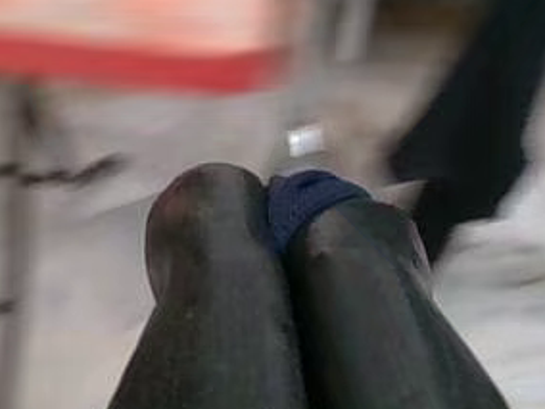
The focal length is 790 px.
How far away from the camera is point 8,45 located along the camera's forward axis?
0.873 ft

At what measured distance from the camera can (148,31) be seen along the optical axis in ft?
0.904

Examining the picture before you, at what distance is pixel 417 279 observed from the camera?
3.03 inches

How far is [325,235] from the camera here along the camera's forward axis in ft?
0.268

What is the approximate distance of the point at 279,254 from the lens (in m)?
0.084
